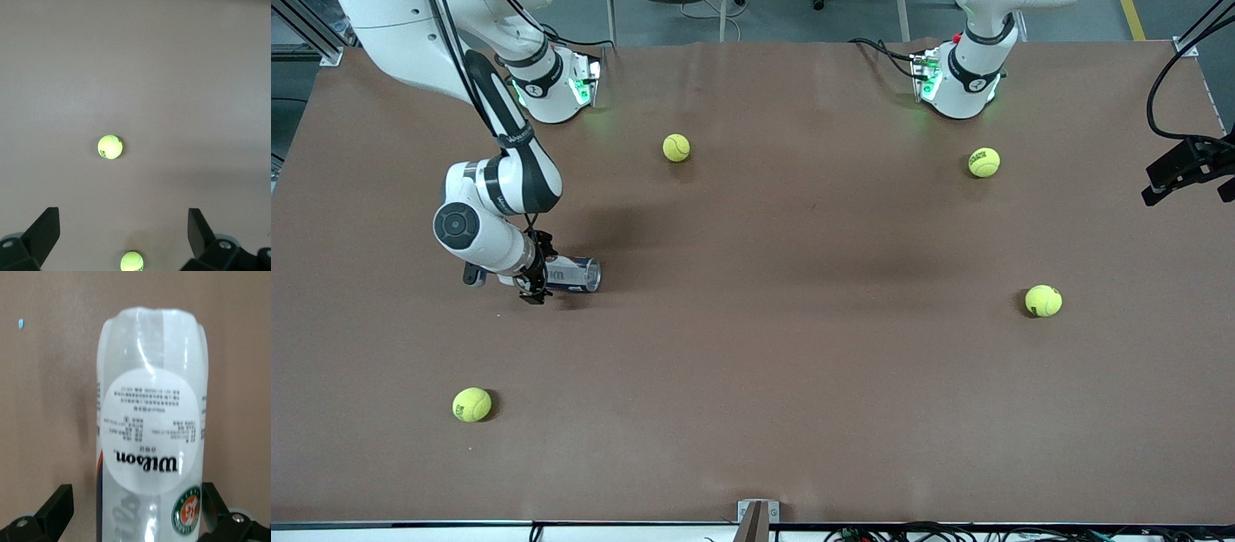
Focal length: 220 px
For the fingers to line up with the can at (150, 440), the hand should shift 10 mm to the right.
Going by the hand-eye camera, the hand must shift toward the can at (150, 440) up.
